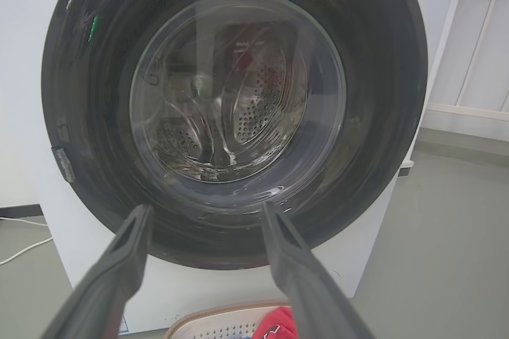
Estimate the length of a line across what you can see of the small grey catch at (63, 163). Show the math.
Actual size ≈ 4.6 cm
Edges: (57, 148), (71, 182)
Size in the image = √((71 − 57)² + (182 − 148)²) = 37 px
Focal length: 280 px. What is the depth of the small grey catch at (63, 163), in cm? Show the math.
Distance = focal length × actual size / size in the image = 280 × 4.6 / 37 = 34.8 cm
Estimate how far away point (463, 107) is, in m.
1.491
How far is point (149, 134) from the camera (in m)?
0.401
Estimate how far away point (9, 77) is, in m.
0.318
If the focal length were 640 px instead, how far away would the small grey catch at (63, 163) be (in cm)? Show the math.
Distance = focal length × actual size / size in the image = 640 × 4.6 / 37 = 79.6 cm
